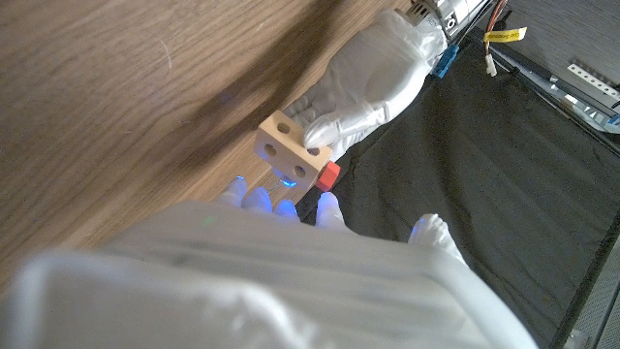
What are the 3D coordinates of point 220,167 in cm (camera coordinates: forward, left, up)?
(28.4, 12.4, 1.8)

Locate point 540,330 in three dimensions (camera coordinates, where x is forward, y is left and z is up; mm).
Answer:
(640, -670, -406)

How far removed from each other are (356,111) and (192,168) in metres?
0.19

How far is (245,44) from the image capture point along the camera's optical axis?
197 mm

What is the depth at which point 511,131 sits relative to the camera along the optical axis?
2.688ft

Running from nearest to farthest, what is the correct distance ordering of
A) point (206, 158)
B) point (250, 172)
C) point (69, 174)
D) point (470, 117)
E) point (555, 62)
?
point (69, 174)
point (206, 158)
point (250, 172)
point (470, 117)
point (555, 62)

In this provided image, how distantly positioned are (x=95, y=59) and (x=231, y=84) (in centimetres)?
10.1

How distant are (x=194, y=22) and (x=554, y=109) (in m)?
1.26

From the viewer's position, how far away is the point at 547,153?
0.79 metres

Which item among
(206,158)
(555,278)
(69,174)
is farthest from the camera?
(555,278)

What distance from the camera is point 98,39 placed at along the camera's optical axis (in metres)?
0.12

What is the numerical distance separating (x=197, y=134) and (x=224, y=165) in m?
0.07

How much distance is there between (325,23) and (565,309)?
1.00 meters

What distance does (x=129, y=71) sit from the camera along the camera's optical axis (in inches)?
5.65

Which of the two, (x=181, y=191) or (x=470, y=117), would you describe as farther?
(x=470, y=117)

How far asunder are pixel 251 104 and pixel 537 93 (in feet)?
3.88

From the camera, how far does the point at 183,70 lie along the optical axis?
0.17 metres

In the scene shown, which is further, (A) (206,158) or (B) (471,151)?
(B) (471,151)

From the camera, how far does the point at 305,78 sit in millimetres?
303

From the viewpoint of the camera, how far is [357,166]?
777 millimetres

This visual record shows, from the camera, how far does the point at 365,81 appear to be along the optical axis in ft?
0.73

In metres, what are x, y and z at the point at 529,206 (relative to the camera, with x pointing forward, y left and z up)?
(0.738, -0.738, -0.076)

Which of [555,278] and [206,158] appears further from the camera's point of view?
[555,278]
